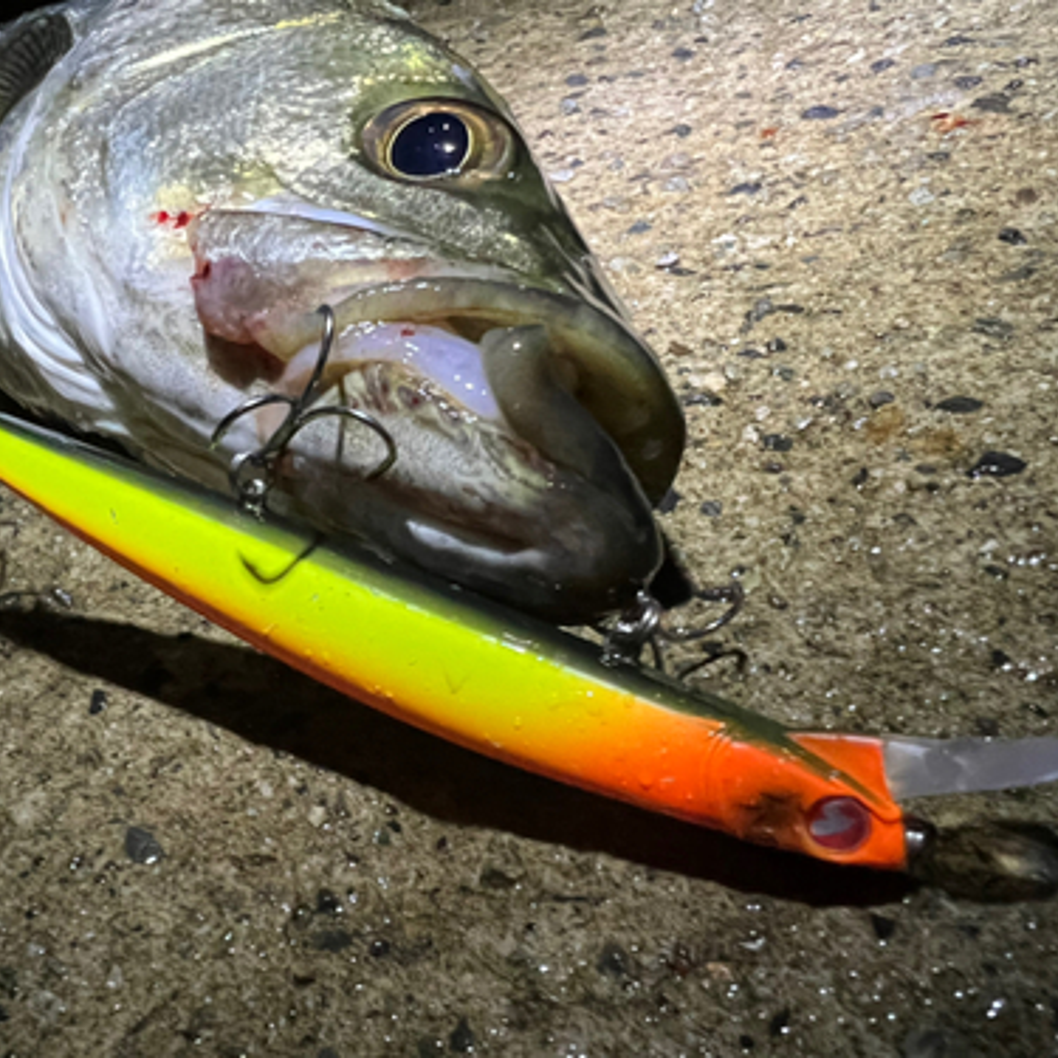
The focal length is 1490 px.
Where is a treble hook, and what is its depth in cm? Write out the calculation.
Position in the image: (292, 427)
Edge pixels: (235, 495), (334, 314)
Size in the image = √((334 - 235)² + (495 - 314)²) = 206 px
True size ≈ 2.4 cm
Depth = focal length × true size / size in the image = 1490 × 2.4 / 206 = 17.4 cm
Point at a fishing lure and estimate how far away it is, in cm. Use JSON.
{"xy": [495, 664], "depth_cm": 16.4}
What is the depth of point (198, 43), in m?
0.21
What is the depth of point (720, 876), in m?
0.18
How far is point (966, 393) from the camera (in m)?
0.23
